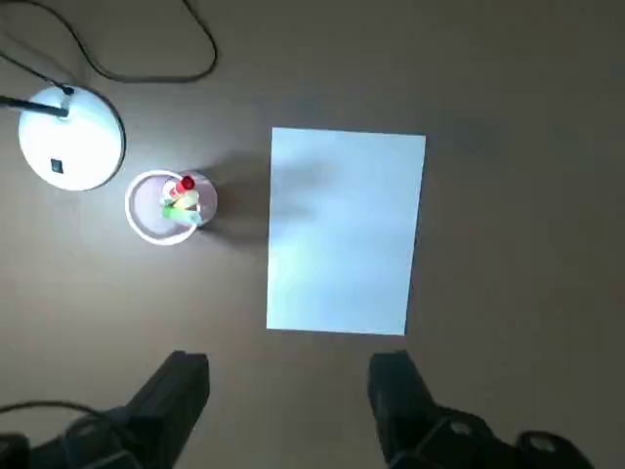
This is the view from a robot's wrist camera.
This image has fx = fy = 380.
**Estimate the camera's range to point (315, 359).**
About 58.9 cm

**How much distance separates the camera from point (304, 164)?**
About 52.6 cm

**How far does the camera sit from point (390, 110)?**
About 51.4 cm

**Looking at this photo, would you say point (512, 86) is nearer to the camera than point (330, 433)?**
Yes

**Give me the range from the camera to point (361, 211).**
About 54.1 cm

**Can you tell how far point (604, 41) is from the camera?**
About 49.9 cm

